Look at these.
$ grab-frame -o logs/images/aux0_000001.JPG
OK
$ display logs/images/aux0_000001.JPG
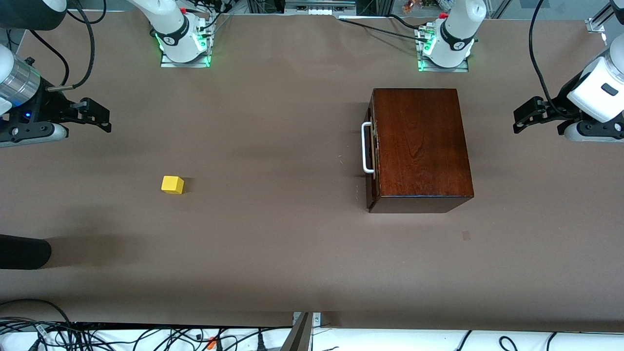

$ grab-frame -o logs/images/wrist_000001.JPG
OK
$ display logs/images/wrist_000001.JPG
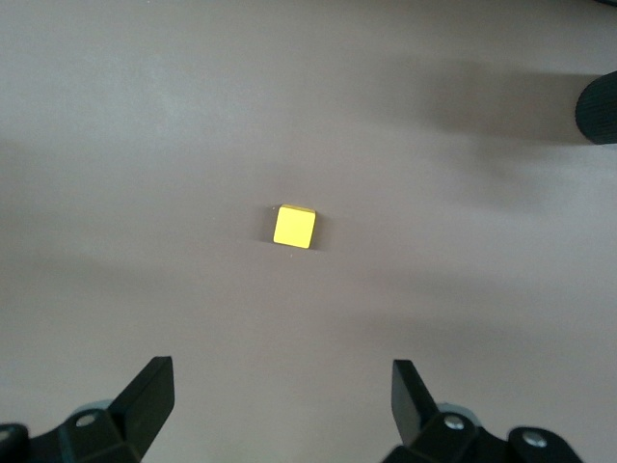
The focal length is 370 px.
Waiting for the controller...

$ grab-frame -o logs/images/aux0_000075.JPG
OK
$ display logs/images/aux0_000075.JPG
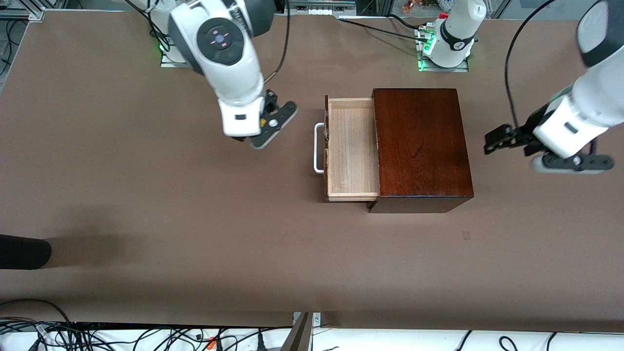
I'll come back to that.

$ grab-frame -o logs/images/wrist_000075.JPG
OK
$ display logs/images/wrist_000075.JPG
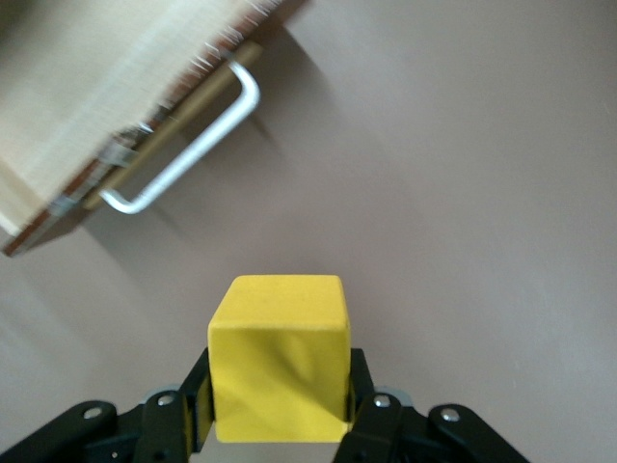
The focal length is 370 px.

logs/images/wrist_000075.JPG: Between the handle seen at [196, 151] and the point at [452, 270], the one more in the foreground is the handle seen at [196, 151].
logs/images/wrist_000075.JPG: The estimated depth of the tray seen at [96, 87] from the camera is 33 cm.
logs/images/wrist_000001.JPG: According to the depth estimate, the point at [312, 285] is 57 cm from the camera.
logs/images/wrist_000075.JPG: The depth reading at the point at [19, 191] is 35 cm.
